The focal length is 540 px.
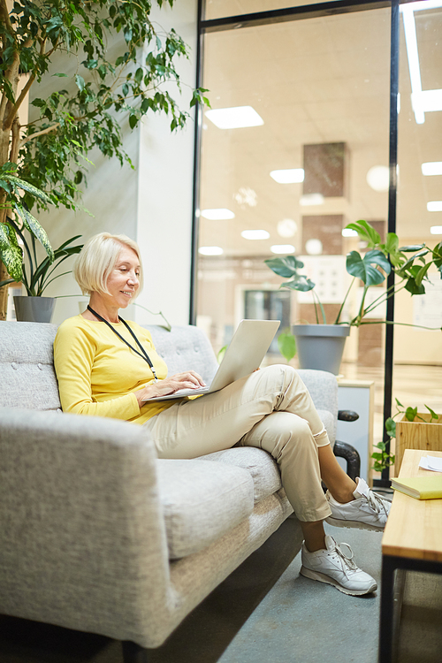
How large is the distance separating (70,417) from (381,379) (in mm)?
2380

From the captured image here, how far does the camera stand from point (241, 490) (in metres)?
1.29

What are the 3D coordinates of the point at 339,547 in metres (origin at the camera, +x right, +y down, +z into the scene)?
(0.36, 0.67, 1.67)

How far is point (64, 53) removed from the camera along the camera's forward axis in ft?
9.39

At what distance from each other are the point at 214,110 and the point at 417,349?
1924 millimetres

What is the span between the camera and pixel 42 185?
244cm

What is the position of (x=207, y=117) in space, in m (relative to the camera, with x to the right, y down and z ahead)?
(-0.09, -1.36, 3.43)

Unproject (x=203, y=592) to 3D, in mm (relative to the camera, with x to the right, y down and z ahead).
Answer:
(-37, 561, 1163)

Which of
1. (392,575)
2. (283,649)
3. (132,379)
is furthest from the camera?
(132,379)

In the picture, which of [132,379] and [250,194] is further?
[250,194]

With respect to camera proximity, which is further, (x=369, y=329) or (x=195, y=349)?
(x=369, y=329)

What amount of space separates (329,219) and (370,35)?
1058 millimetres

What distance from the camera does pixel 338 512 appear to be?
5.55 feet

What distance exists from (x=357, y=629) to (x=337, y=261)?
2.20 meters

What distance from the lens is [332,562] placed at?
162cm

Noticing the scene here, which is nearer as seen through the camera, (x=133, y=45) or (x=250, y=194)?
(x=133, y=45)

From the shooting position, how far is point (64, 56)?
2861mm

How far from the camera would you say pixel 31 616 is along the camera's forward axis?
109cm

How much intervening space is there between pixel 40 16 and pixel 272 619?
84.0 inches

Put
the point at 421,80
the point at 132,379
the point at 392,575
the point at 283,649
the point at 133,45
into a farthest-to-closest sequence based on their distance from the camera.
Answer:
1. the point at 421,80
2. the point at 133,45
3. the point at 132,379
4. the point at 283,649
5. the point at 392,575

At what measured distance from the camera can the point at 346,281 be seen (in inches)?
126

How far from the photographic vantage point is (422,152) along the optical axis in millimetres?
3014

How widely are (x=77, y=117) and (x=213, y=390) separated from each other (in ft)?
5.55
